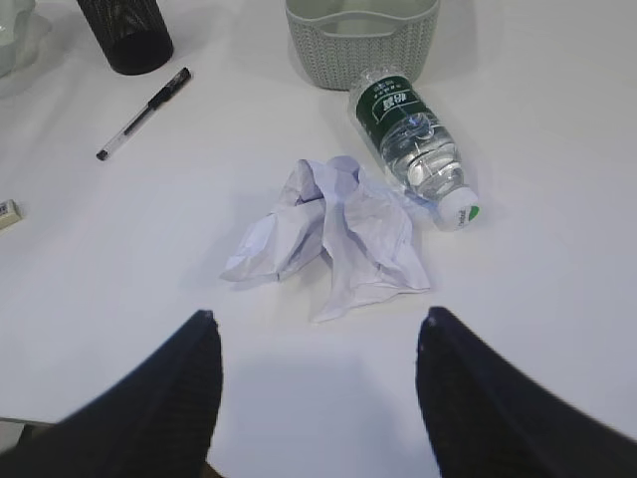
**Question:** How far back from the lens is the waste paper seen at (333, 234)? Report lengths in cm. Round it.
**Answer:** 37 centimetres

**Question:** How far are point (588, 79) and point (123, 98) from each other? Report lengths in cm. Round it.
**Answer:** 50 centimetres

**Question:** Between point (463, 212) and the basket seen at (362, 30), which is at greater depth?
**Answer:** the basket seen at (362, 30)

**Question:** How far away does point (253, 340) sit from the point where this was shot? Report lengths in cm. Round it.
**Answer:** 38 centimetres

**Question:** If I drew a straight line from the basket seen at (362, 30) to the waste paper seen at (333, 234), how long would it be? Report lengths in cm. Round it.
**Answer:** 21 centimetres

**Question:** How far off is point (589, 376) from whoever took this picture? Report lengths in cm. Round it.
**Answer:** 34 centimetres

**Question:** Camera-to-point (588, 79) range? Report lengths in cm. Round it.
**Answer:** 50 centimetres

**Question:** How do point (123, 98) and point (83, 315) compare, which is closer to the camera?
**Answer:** point (83, 315)

